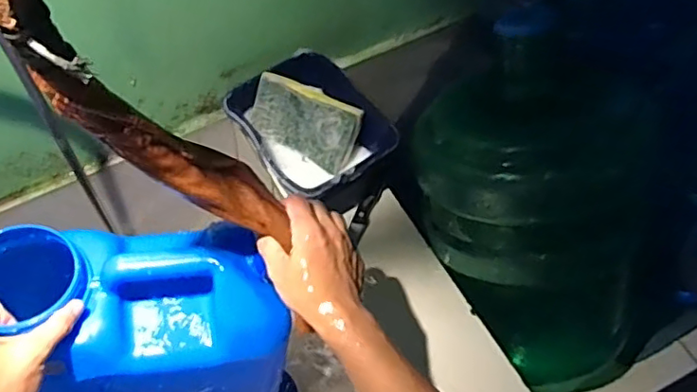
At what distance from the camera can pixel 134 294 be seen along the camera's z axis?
0.573 meters

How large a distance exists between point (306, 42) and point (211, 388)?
51.4 cm

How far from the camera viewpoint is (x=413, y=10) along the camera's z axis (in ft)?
3.116

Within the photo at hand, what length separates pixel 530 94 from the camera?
2.264 ft

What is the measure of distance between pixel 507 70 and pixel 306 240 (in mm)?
340

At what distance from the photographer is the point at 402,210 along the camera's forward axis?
813mm

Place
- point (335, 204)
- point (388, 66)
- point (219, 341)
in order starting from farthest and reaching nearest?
point (388, 66), point (335, 204), point (219, 341)

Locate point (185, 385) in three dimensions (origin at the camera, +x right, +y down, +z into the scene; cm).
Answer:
(-17.3, 20.2, 59.4)

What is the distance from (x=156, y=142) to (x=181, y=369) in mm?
256

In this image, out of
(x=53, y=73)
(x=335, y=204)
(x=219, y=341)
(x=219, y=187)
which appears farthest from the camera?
(x=335, y=204)

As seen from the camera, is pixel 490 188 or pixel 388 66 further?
pixel 388 66

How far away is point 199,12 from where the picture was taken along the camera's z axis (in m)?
0.738

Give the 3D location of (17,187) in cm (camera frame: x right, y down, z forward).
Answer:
(-46.5, -1.3, 77.2)

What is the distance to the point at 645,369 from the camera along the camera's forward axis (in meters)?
0.886

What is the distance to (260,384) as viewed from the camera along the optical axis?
67.3cm

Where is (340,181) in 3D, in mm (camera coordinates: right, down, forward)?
(-12, -17, 730)

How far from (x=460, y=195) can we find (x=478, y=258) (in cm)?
8.2

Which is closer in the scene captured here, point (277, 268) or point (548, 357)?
point (277, 268)

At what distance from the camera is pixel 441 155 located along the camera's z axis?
709 mm

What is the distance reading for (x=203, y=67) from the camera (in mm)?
806

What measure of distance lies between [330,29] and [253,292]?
46.5 cm

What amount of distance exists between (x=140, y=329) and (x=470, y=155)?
0.408 meters

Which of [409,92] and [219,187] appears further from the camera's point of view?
[409,92]
